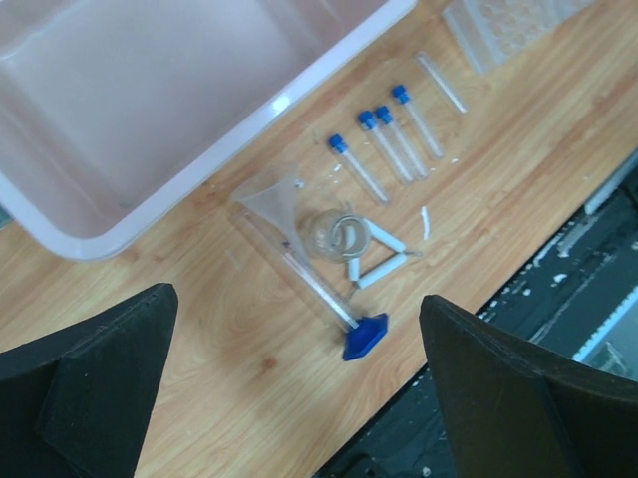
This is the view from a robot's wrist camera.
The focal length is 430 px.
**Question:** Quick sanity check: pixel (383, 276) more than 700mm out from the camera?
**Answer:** nope

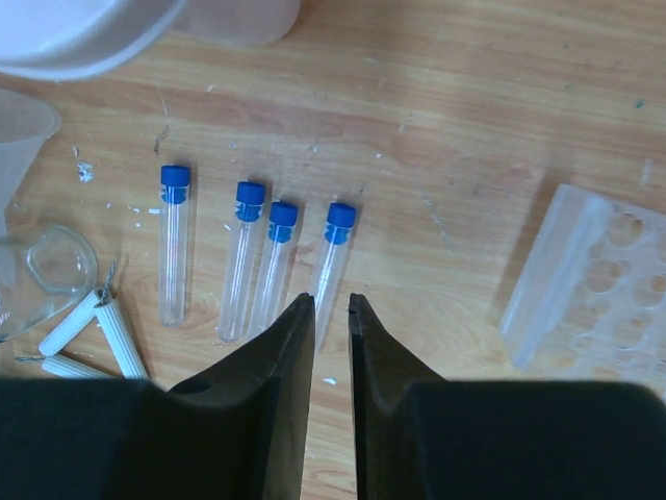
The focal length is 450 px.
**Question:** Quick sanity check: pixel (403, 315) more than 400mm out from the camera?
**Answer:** nope

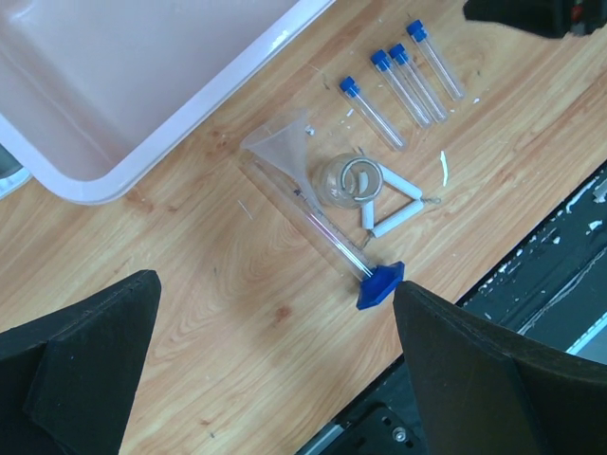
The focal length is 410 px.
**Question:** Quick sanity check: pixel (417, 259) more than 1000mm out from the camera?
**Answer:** nope

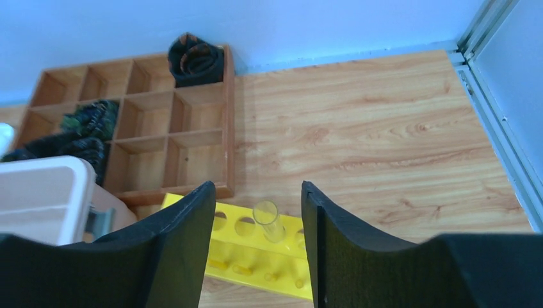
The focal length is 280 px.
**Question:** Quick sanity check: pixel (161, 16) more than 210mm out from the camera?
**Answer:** yep

